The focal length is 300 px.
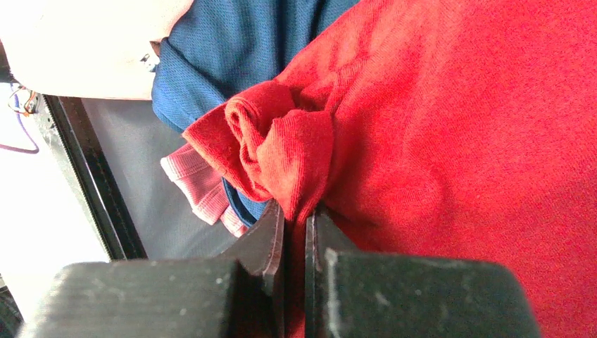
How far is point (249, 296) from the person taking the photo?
4.1cm

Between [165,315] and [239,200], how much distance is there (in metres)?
0.161

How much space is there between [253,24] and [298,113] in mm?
79

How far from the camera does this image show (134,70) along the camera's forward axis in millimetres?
206

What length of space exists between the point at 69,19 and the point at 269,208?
5.76 inches

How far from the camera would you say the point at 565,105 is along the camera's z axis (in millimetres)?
102

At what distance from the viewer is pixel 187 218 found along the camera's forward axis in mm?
249

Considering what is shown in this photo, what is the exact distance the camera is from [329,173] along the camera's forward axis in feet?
0.415

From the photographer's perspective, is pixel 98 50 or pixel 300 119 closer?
pixel 300 119

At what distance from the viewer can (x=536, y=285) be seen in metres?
0.114

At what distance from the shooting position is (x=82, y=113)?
230 mm

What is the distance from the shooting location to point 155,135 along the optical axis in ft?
0.827

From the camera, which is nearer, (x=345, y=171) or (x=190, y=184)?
(x=345, y=171)

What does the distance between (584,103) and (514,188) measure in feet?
0.115

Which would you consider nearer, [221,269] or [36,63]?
[221,269]

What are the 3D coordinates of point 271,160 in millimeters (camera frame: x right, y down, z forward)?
(-9, -2, 112)

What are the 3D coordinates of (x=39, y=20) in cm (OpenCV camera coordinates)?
(-12.6, -7.2, 14.7)
